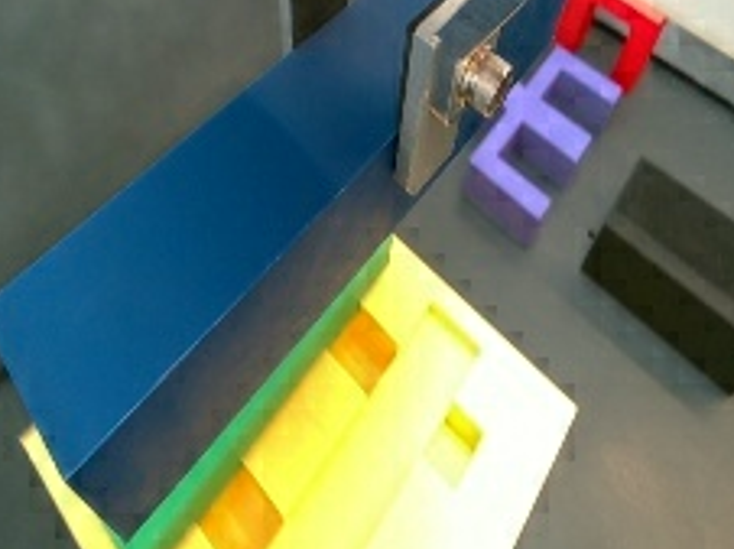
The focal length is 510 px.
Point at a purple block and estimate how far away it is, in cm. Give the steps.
Position in the image: (537, 138)
Edge pixels: (490, 217), (584, 65)
Span in pixels = sqrt((584 - 490)^2 + (217 - 65)^2) = 179 px
True span: about 15.5 cm
Depth = focal length * true span / span in pixels = 510 * 15.5 / 179 = 44.2 cm
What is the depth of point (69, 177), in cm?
37.8
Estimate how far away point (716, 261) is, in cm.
39.5
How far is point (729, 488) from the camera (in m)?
0.33
